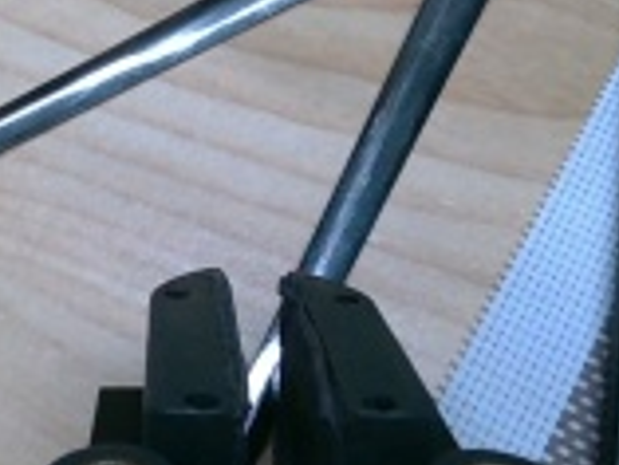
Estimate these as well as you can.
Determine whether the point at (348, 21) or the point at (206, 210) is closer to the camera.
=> The point at (206, 210)
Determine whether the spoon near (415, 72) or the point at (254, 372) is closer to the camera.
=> The point at (254, 372)
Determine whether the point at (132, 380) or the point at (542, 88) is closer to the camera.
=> The point at (132, 380)
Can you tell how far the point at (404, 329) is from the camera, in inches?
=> 4.7 inches
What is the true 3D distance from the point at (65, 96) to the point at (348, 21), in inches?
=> 1.9 inches
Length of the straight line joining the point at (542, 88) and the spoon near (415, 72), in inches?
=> 0.8 inches
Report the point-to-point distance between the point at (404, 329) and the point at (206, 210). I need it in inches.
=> 1.3 inches
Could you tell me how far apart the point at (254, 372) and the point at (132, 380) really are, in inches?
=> 0.9 inches
